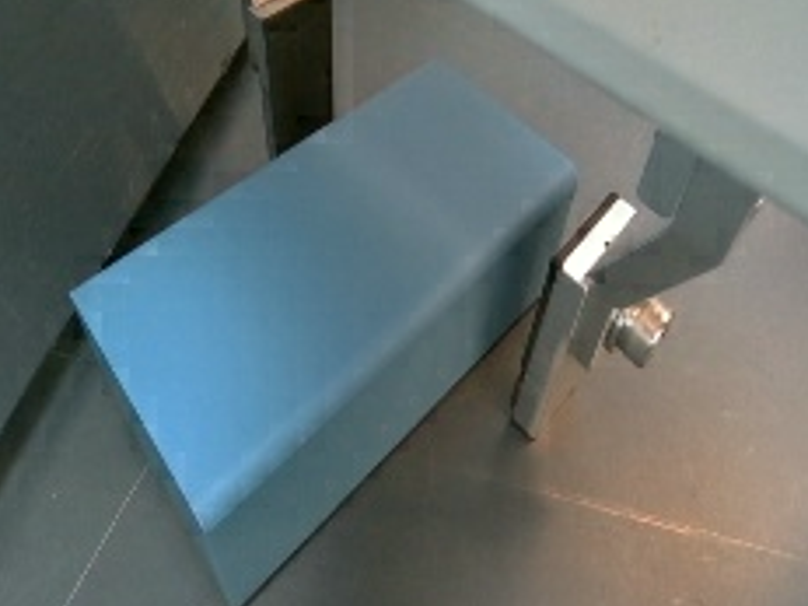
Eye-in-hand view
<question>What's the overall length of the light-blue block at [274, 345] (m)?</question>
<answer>0.099</answer>
